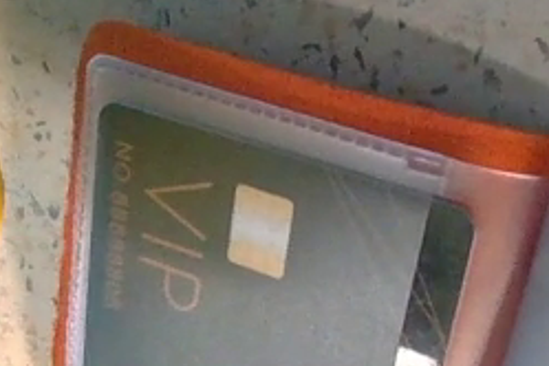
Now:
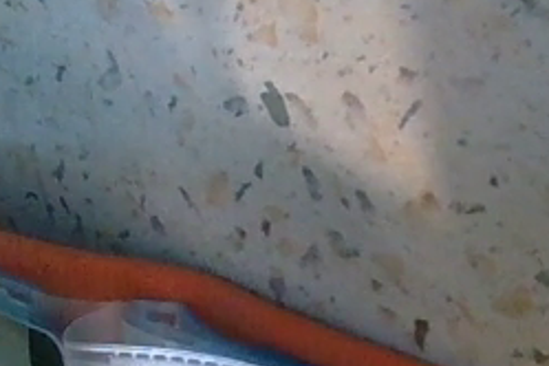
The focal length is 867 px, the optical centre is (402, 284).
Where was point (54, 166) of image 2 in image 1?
[356, 14]
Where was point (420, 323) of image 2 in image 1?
out of view
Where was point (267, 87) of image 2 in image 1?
out of view
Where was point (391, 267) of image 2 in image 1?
out of view
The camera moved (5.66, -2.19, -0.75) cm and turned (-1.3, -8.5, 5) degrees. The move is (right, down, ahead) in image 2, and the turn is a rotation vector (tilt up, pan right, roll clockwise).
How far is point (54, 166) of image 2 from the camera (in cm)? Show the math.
Match in image 1: (356, 14)
Lens distortion: small
Without the rotation = (356, 14) rotated by (1.3, 8.5, -5) degrees = (460, -9)
Shift in x = 460 − 54 = 406 px
Pixels from centre = 460 − 402 = 58 px
Depth = (focal length × move right − pixels from centre × move ahead) / shift = (867 × 5.66 − 58 × (-0.75)) / 406 = (4907.22 − (-43.5)) / 406 = 4950.72 / 406 = 12.2 cm
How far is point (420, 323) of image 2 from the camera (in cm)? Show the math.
Match in image 1: out of view, so can't triangulate
Depth ≈ 9.4 cm
